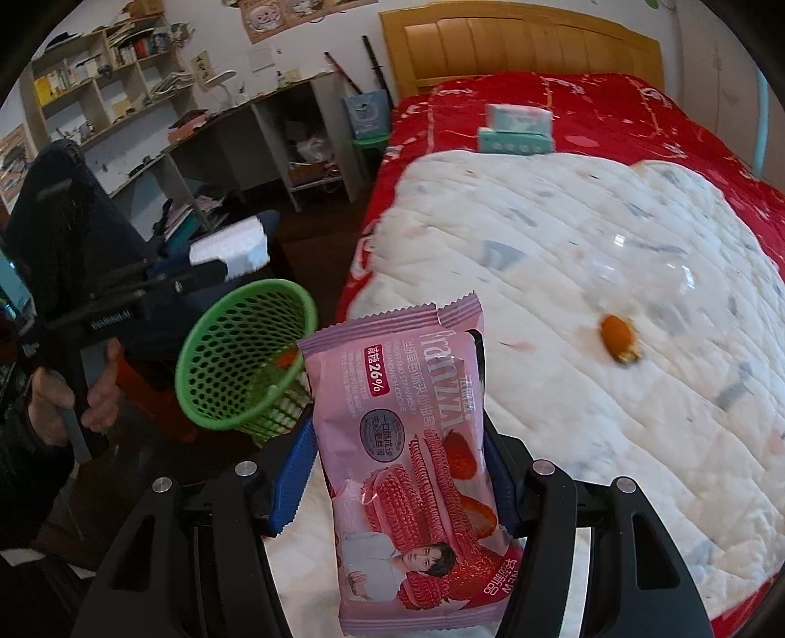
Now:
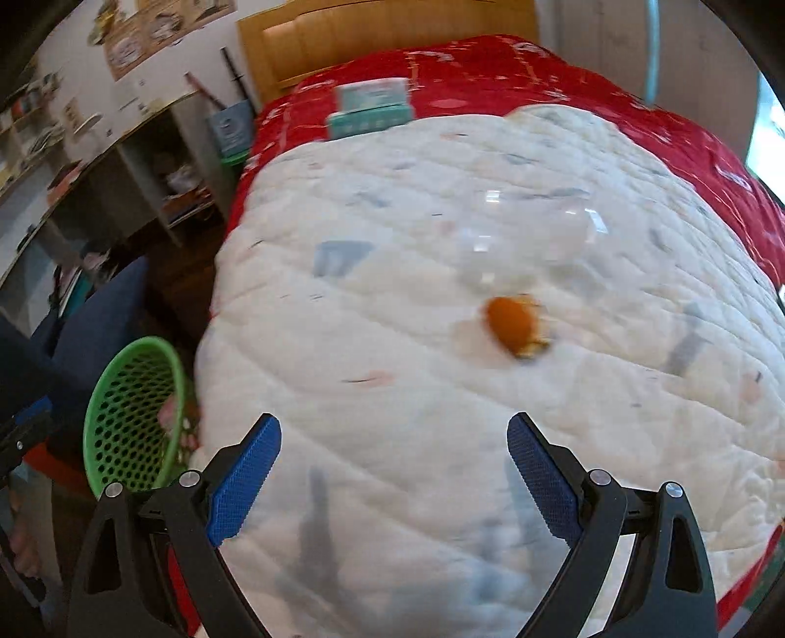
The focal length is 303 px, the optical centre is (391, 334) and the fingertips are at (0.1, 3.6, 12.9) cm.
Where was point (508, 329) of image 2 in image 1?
[614, 339]
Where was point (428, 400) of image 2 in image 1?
[555, 370]
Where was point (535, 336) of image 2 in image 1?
[632, 348]
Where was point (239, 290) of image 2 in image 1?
[409, 258]
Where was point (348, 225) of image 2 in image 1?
[505, 232]
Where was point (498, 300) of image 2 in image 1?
[610, 317]
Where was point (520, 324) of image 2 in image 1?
[623, 336]
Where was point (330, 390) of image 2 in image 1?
[488, 346]
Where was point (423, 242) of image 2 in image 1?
[561, 262]
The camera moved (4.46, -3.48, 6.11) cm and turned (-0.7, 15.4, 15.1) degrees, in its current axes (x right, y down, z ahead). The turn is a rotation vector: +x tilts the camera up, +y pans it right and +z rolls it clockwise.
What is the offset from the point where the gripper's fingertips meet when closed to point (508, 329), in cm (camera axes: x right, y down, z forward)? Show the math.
Same point in image 1: (614, 339)
Lens distortion: too large to triangulate
Estimated depth ≈ 16.7 cm
Right of the camera ≈ 6.8 cm
Down from the camera ≈ -0.3 cm
From the fingertips = (right, down, depth) - fingertips = (6.8, -0.3, 16.7) - (0.1, 3.6, 12.9) = (6.7, -3.9, 3.8) cm
Between the fingers? no
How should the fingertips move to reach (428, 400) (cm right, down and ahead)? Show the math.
Same point in image 1: (555, 370)
Lens distortion: large, but it mostly cancels out here
With the camera's turn undone = (555, 370) rotated by (0.7, -15.4, -15.1) degrees = (465, 333)
Parallax in y = 333 - 400 = -67 px
Pixels from centre = 333 - 334 = -1 px
Depth = (focal length * move down - pixels from centre * move ahead) / parallax = (303 * (-3.48) - (-1) * 6.11) / (-67) = (-1054.44 - (-6.11)) / (-67) = -1048.33 / (-67) = 15.6 cm
Right of the camera = (x - centre x) * depth / focal length = (428 - 391) * 15.6 / 303 = 1.9 cm
Down from the camera = (y - centre y) * depth / focal length = (400 - 334) * 15.6 / 303 = 3.4 cm
From the fingertips = (right, down, depth) - fingertips = (1.9, 3.4, 15.6) - (0.1, 3.6, 12.9) = (1.8, -0.2, 2.7) cm
Between the fingers? no
